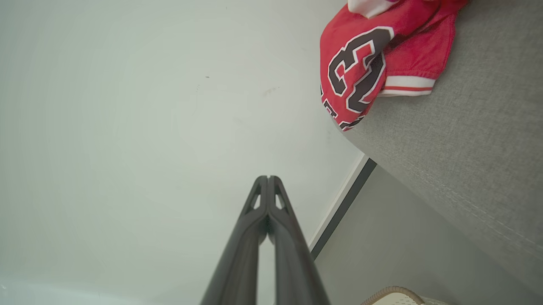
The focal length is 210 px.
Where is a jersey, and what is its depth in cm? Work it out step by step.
Pixel: (385, 51)
Edges: (320, 65), (445, 65)
Apparent size = 445 - 320 = 125 px
Real size ≈ 12.0 cm
Depth = focal length × real size / apparent size = 210 × 12.0 / 125 = 20.2 cm
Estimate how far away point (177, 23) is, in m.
0.477
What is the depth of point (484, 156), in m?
0.144
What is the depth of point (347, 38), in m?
0.201
